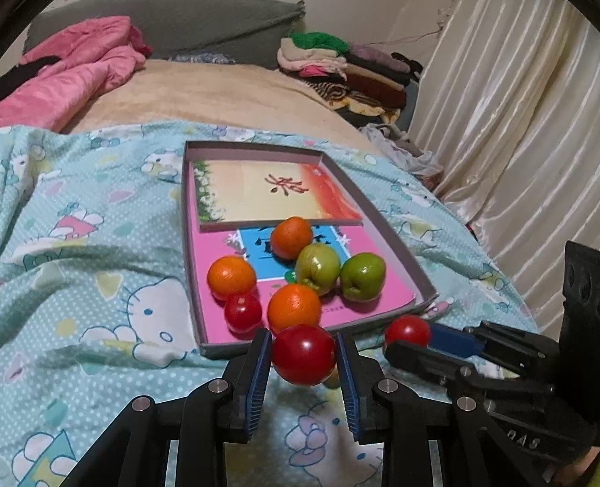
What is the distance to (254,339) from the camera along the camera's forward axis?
0.342 ft

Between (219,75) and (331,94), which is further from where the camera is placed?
(331,94)

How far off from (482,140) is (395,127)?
58.3 cm

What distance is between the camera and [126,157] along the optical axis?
296 mm

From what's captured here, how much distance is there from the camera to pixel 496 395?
3.28 inches

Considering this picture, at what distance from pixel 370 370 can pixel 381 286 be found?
0.470 feet

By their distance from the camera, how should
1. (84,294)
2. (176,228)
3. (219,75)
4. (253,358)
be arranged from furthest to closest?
1. (219,75)
2. (176,228)
3. (84,294)
4. (253,358)

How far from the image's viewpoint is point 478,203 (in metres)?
1.235

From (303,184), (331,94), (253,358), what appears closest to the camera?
(253,358)

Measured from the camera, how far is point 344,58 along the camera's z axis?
4.533 ft

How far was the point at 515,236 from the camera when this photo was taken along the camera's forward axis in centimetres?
108.7

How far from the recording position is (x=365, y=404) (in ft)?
0.221

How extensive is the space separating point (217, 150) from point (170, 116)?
0.740 feet

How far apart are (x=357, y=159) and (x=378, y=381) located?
0.520m

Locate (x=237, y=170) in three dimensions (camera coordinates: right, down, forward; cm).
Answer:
(-8.2, -9.8, 33.2)

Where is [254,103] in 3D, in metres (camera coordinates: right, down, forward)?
(-0.133, -0.416, 0.680)

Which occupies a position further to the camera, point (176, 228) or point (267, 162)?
point (267, 162)

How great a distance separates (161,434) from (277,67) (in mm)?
2098

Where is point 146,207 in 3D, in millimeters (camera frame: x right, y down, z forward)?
(-161, -41, 240)

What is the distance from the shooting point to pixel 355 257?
0.742 ft

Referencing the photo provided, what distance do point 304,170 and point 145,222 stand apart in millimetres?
248

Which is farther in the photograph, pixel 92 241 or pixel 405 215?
pixel 405 215

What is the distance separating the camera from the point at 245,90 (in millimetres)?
769
